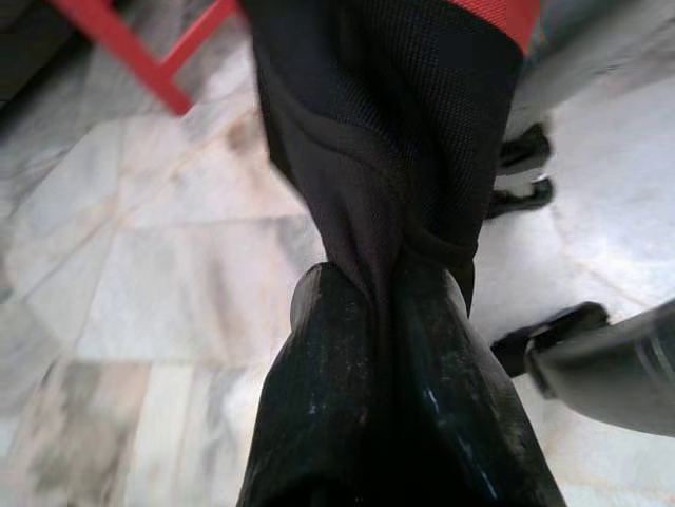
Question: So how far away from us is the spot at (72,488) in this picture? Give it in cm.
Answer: That's 91.8 centimetres.

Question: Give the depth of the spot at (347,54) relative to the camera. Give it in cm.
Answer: Estimated at 8.8 centimetres.

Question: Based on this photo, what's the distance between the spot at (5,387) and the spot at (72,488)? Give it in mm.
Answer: 303 millimetres or so.

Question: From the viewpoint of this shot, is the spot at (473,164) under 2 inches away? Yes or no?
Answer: no

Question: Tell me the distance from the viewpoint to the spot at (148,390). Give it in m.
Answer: Maybe 0.918 metres.

